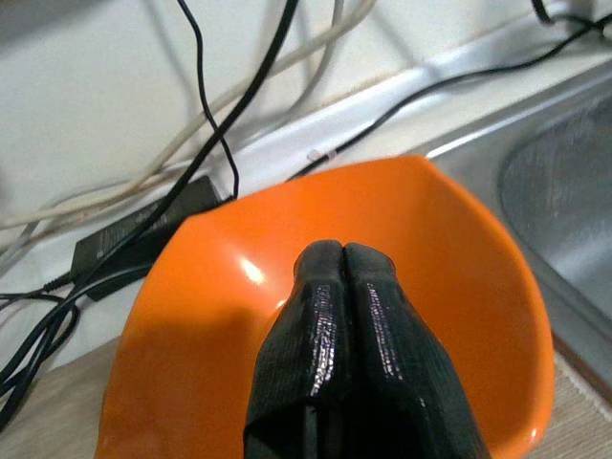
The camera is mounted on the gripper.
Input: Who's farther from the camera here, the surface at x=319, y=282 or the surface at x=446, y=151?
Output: The surface at x=446, y=151.
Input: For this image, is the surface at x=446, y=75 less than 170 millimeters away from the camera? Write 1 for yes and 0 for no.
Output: 0
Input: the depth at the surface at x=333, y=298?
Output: 71 millimeters.
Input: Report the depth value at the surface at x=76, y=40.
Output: 279 millimeters.
